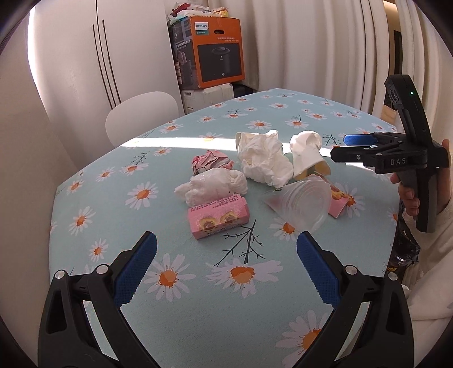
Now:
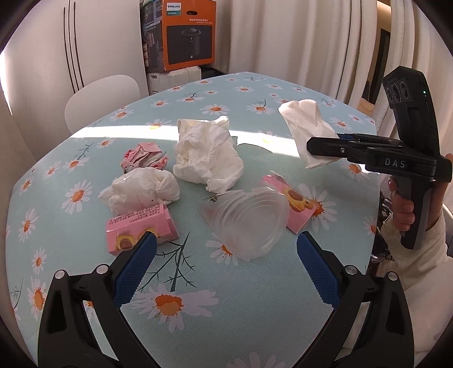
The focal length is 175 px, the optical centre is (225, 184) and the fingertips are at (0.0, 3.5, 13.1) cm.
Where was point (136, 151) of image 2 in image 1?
[206, 156]
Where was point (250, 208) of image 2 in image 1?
[306, 193]
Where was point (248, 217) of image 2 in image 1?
[304, 201]
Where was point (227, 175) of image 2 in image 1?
[282, 175]
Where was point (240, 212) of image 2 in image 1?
[299, 197]
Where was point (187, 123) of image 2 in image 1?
[245, 135]
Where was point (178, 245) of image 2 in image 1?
[248, 228]
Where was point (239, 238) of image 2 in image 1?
[298, 218]
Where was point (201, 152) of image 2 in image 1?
[262, 157]
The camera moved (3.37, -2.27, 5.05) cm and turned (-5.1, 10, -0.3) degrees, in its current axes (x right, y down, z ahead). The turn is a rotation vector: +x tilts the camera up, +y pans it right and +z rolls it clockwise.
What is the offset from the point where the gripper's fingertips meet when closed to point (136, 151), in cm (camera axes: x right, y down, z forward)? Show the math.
Same point in image 1: (206, 156)
Lens distortion: too large to triangulate
Depth by eye: about 17.6 cm
Right of the camera: about -10.1 cm
Down from the camera: about -3.7 cm
From the fingertips = (right, down, depth) - fingertips = (-10.1, -3.7, 17.6) - (0.0, 3.5, 13.1) = (-10.1, -7.2, 4.5) cm
Would the fingertips close on that exact spot? no
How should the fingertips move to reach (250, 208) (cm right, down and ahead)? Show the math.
Same point in image 1: (306, 193)
Lens distortion: small
With the camera's turn undone = (306, 193) rotated by (5.1, -10, 0.3) degrees = (271, 178)
Shift in y = 178 - 208 = -30 px
Pixels from centre = 178 - 184 = -6 px
Depth = (focal length * move down - pixels from centre * move ahead) / shift = (175 * (-2.27) - (-6) * 5.05) / (-30) = (-397.25 - (-30.3)) / (-30) = -366.95 / (-30) = 12.2 cm
Right of the camera = (x - centre x) * depth / focal length = (250 - 225) * 12.2 / 175 = 1.7 cm
Down from the camera = (y - centre y) * depth / focal length = (208 - 184) * 12.2 / 175 = 1.7 cm
From the fingertips = (right, down, depth) - fingertips = (1.7, 1.7, 12.2) - (0.0, 3.5, 13.1) = (1.7, -1.8, -0.9) cm
Would the fingertips close on that exact spot? no
